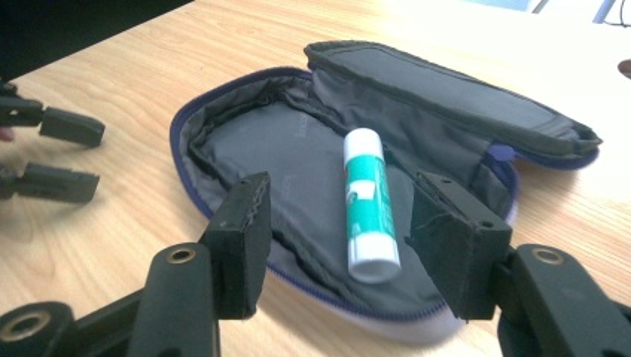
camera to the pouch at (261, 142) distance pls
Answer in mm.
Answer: ~246 millimetres
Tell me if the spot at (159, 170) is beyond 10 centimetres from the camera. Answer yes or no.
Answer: yes
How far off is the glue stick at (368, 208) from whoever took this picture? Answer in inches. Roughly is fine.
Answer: ~7 inches
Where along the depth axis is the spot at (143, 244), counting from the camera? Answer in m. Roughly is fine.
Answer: ~0.20 metres
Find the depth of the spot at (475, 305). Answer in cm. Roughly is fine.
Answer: ~8 centimetres
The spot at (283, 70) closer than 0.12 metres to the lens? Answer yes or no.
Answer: no
